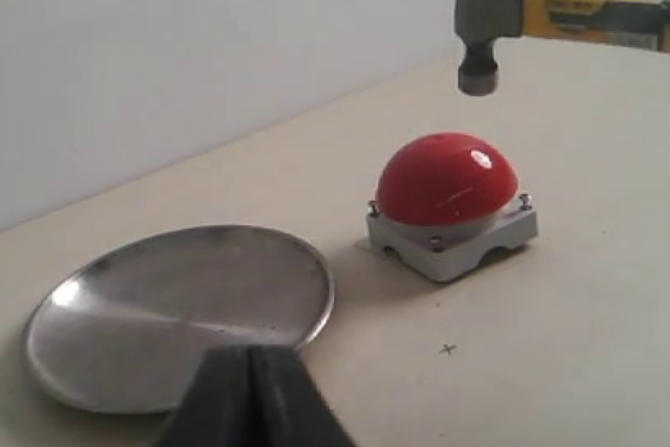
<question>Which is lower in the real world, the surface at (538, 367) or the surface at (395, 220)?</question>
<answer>surface at (538, 367)</answer>
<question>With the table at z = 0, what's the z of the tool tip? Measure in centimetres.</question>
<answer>21.1</answer>
